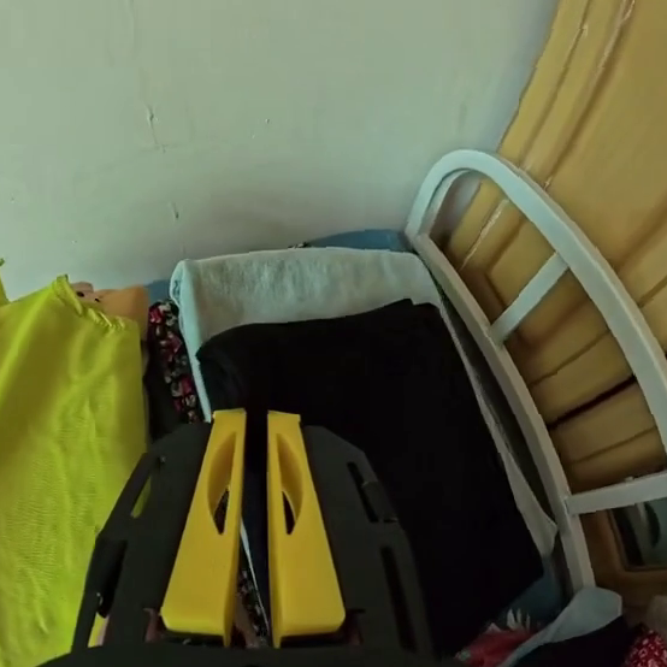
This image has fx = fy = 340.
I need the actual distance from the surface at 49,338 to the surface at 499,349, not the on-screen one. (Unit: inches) ~30.9 inches
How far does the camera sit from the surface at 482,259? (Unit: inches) ~31.1 inches
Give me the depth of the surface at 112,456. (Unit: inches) ~11.5 inches
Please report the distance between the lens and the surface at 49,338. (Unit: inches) ~12.7 inches
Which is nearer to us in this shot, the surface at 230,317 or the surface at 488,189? the surface at 230,317
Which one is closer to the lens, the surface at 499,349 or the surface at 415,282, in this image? the surface at 415,282
